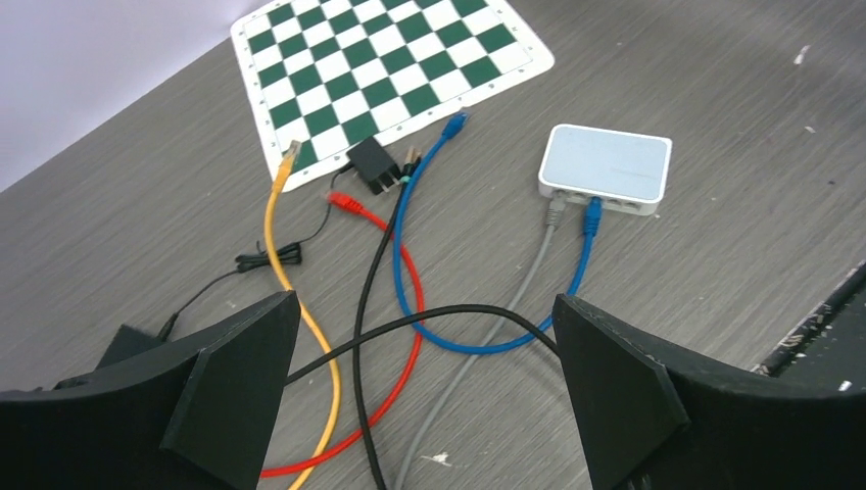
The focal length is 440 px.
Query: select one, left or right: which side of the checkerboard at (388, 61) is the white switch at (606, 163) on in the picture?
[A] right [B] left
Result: A
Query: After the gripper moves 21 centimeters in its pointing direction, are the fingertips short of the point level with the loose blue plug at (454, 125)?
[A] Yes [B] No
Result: A
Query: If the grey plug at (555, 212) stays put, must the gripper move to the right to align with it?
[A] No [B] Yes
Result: B
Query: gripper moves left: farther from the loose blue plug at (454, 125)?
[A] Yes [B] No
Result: A
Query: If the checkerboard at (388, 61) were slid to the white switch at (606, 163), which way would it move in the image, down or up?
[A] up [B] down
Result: B
